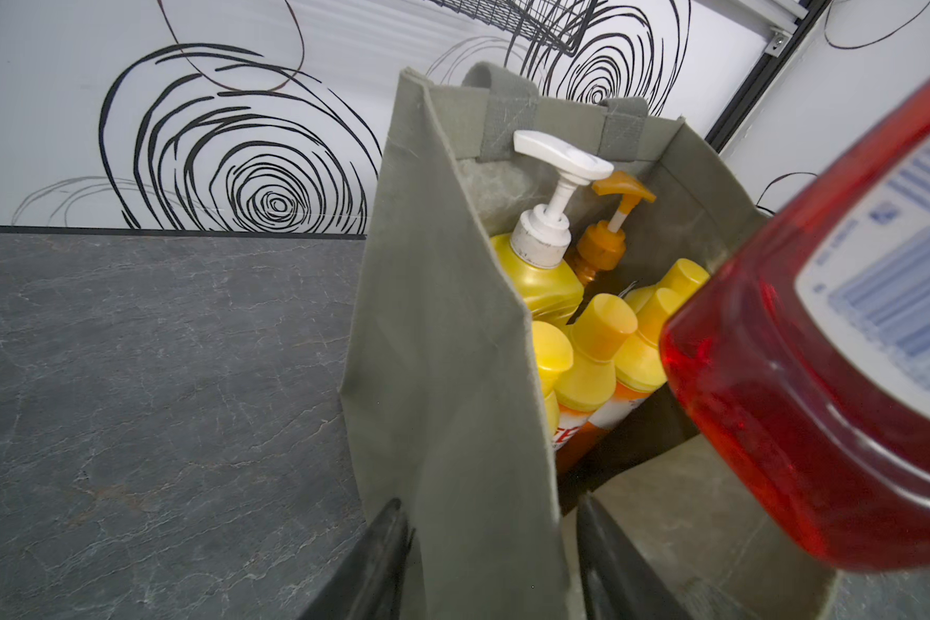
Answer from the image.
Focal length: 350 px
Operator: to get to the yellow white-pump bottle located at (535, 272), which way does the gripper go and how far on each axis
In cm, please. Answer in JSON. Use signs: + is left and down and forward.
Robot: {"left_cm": -2.8, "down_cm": -0.7, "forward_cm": 14.4}
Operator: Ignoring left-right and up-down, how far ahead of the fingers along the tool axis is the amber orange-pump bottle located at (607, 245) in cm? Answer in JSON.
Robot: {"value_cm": 20.4}
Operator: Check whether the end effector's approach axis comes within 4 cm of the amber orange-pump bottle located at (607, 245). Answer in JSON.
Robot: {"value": false}
